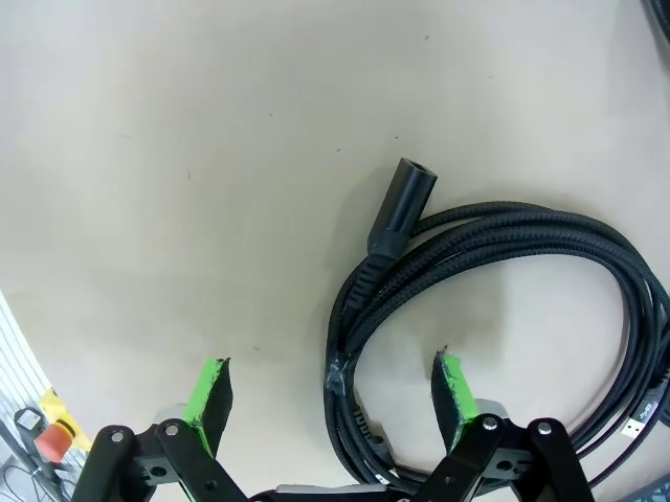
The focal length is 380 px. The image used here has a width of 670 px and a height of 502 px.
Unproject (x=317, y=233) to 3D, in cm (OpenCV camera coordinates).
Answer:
(-0.6, -1.0, 14.0)

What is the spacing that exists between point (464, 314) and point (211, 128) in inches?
4.80

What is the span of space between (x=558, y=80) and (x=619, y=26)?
45 millimetres

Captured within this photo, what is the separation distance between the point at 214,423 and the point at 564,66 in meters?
0.177

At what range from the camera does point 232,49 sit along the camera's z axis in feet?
0.387

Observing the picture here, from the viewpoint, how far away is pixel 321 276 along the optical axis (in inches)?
5.74

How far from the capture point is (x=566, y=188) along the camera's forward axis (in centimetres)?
12.6

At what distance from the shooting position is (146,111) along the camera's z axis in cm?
12.7

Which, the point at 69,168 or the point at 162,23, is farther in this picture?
the point at 69,168

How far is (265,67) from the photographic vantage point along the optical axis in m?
0.120

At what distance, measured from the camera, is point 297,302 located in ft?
0.493

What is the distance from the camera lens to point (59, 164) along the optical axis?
136 mm

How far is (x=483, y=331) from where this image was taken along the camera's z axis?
149mm

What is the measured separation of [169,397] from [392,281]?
13.2cm

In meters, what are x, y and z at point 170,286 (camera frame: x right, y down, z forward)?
(-0.071, 0.011, 0.153)

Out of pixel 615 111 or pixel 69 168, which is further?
pixel 69 168

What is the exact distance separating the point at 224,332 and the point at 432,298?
89mm

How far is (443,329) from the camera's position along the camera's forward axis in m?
0.150

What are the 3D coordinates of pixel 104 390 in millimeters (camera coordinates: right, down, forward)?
(-133, 75, 181)
